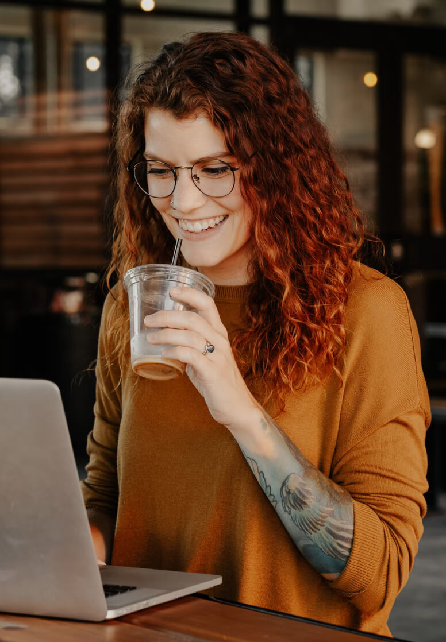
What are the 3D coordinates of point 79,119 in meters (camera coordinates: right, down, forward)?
(-1.05, -1.47, 6.14)

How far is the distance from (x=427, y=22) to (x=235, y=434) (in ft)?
19.9

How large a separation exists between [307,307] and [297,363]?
4.3 inches

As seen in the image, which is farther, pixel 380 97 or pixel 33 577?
pixel 380 97

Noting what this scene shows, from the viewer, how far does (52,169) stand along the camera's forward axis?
612 centimetres

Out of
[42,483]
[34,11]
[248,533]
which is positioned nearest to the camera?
[42,483]

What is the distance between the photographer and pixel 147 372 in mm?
1229

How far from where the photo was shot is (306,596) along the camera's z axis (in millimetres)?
1350

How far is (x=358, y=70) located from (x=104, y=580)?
5.72 metres

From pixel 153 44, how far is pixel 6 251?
1.83 m

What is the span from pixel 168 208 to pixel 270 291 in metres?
0.23

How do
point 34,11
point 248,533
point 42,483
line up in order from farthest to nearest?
1. point 34,11
2. point 248,533
3. point 42,483

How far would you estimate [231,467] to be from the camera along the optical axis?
4.52 feet

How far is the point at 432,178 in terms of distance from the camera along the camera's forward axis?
21.1 feet

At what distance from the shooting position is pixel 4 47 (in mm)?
6000

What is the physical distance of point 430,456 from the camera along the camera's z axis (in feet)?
17.3

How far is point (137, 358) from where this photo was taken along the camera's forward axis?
120 cm

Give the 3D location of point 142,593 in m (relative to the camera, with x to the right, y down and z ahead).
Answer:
(-0.11, 0.37, 1.13)

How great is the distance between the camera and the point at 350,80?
6.36m

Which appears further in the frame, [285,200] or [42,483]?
[285,200]

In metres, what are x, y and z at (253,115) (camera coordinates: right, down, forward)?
(0.05, -0.34, 1.38)

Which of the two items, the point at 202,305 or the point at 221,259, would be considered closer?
the point at 202,305

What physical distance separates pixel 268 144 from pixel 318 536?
2.09 feet
